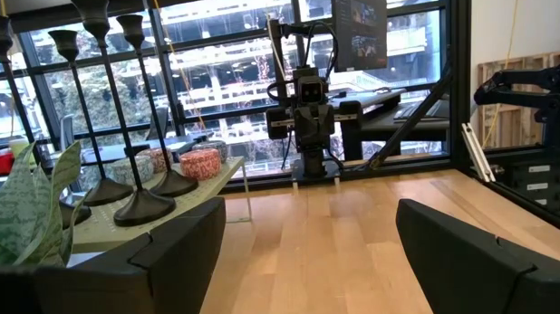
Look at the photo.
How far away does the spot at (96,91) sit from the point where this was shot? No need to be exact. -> Around 345 cm.
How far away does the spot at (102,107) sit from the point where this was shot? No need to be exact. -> Around 348 cm.
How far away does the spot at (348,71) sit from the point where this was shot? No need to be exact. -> Around 122 cm.
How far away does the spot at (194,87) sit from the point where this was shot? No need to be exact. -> Around 345 cm.
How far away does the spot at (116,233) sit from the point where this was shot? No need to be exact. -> Around 31 cm.
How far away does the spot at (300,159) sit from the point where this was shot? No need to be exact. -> Around 89 cm.
